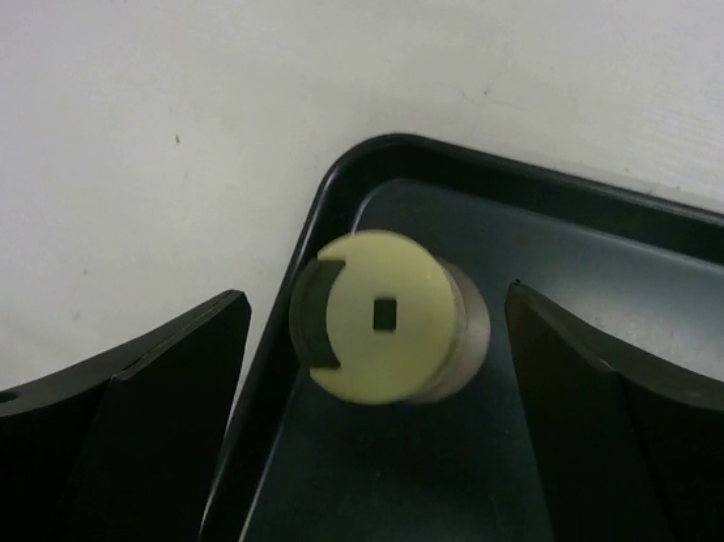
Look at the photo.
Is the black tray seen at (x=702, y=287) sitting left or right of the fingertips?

Going by the photo, right.

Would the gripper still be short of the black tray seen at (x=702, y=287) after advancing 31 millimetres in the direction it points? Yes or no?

yes

